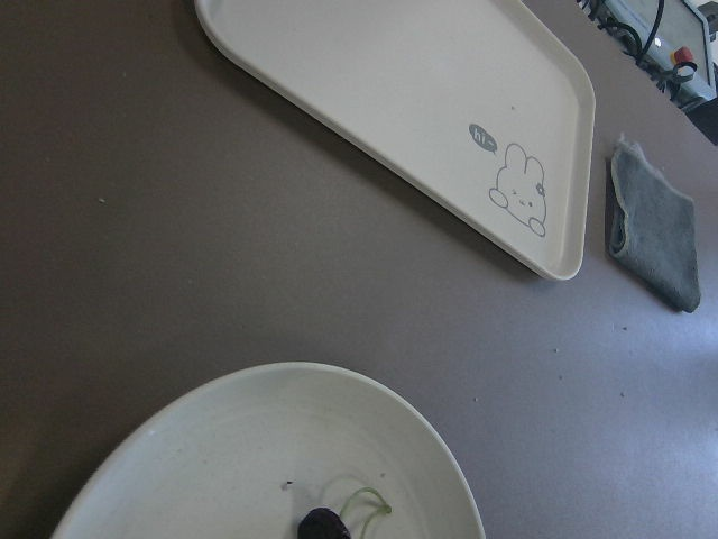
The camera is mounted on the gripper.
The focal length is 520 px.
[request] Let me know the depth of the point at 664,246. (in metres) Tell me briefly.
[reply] I'd estimate 0.468 metres.
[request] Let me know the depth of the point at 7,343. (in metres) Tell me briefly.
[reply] I'd estimate 0.192 metres.
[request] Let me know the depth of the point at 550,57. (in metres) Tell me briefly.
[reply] I'd estimate 0.452 metres.
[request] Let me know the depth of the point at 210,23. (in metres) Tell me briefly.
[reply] I'd estimate 0.261 metres.
